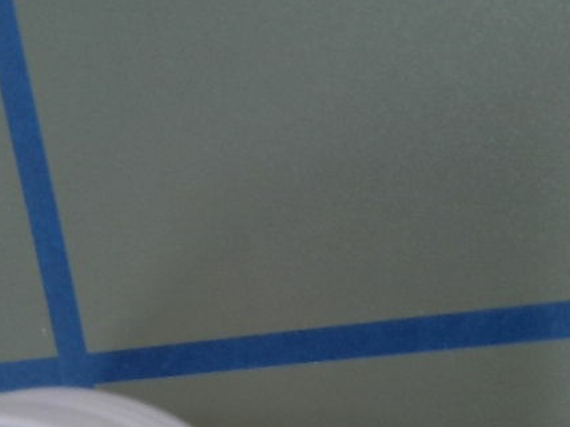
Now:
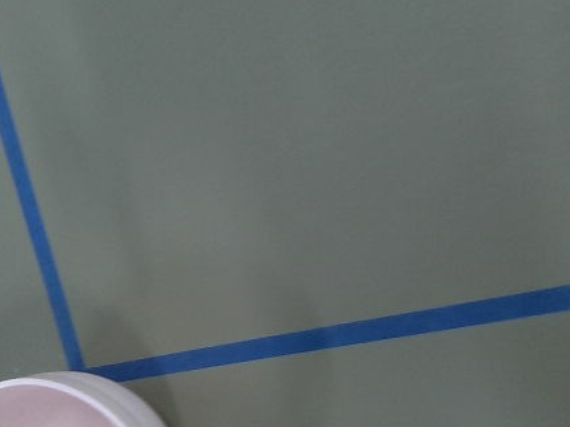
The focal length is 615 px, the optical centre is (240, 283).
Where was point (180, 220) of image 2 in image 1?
[288, 108]
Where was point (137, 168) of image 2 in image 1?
[220, 13]
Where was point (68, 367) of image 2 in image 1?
[56, 351]
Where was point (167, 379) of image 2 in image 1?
[234, 377]
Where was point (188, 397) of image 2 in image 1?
[265, 408]
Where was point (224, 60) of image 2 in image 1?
out of view
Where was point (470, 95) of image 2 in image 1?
out of view
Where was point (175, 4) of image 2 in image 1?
out of view
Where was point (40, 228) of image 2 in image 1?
[30, 112]
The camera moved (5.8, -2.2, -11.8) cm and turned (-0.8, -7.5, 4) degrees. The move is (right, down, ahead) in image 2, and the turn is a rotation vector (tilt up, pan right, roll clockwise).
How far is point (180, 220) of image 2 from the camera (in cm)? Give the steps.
Match in image 1: (288, 108)
Lens distortion: small
With the camera's turn undone = (288, 108) rotated by (0.8, 7.5, -4) degrees = (358, 90)
Shift in x = 358 - 180 = 178 px
Pixels from centre = 358 - 240 = 118 px
Depth = (focal length × move right - pixels from centre × move ahead) / shift = (615 × 5.8 - 118 × (-11.8)) / 178 = (3567 - (-1392.4)) / 178 = 4959.4 / 178 = 27.9 cm
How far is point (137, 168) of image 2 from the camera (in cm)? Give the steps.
Match in image 1: (220, 13)
Lens distortion: small
With the camera's turn undone = (220, 13) rotated by (0.8, 7.5, -4) degrees = (281, 1)
Shift in y = 1 - 168 = -167 px
Pixels from centre = 1 - 283 = -282 px
Depth = (focal length × move down - pixels from centre × move ahead) / shift = (615 × (-2.2) - (-282) × (-11.8)) / (-167) = (-1353 - 3327.6) / (-167) = -4680.6 / (-167) = 28.0 cm
